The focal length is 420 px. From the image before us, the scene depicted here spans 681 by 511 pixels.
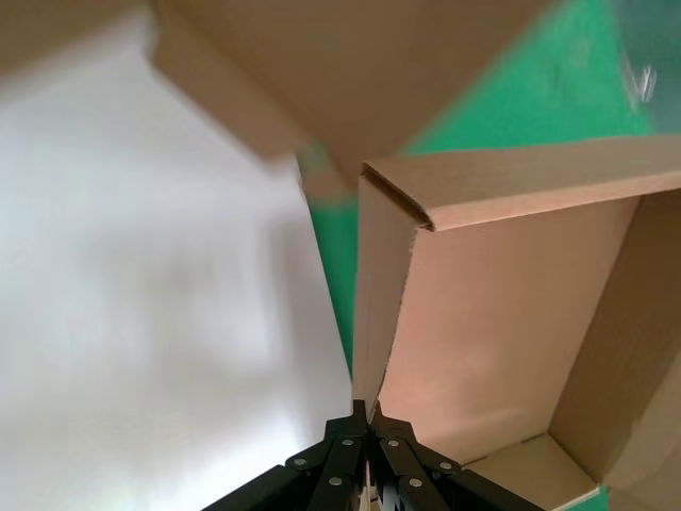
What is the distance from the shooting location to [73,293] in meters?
0.277

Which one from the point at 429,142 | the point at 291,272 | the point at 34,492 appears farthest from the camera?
the point at 429,142

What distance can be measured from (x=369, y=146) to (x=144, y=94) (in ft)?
0.601

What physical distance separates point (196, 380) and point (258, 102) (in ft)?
0.774

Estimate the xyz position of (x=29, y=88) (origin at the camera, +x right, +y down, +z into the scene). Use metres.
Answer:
(-0.221, -0.119, 0.291)

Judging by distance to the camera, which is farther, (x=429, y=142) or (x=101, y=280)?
(x=429, y=142)

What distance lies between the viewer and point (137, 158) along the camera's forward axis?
0.314 m

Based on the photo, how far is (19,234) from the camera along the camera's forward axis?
0.270 meters

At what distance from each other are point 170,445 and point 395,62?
11.40 inches

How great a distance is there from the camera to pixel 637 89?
2.077 feet

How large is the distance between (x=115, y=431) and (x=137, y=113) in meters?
0.232

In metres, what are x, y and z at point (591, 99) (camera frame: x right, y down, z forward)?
(0.346, -0.221, 0.574)

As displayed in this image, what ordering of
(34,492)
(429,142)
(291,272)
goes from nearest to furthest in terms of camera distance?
(34,492) < (291,272) < (429,142)

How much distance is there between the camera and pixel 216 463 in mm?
290

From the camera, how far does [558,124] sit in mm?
533

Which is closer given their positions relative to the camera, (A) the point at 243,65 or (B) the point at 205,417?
(B) the point at 205,417

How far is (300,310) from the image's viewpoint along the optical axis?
341 millimetres

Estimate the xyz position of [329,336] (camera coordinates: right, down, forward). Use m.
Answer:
(-0.011, 0.065, 0.346)

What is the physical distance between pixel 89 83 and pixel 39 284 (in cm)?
15.4

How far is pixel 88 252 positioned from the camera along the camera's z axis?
0.286 metres

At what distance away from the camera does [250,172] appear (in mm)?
351

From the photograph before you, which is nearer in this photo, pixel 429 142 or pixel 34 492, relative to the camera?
pixel 34 492

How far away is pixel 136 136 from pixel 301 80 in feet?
0.439
